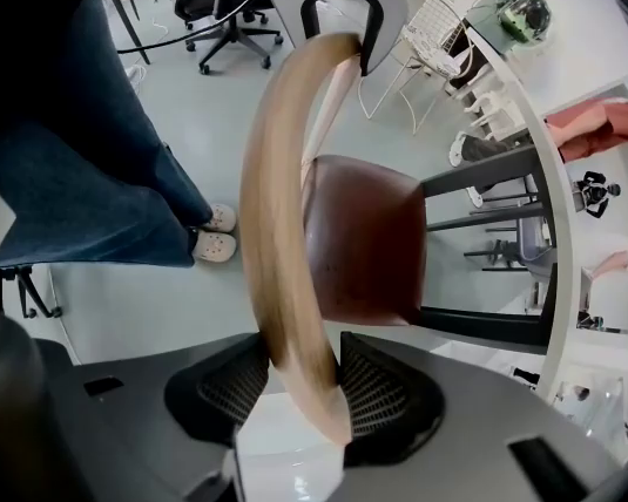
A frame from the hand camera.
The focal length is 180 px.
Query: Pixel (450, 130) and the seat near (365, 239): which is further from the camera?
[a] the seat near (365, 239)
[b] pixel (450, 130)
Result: b
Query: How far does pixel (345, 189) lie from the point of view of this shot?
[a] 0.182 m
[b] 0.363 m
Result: b
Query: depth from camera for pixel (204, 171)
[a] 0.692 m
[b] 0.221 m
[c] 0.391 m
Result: a
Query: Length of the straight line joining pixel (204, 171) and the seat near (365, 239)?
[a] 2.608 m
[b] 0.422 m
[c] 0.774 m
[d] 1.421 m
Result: c
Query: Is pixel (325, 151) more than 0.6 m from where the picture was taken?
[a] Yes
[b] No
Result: a
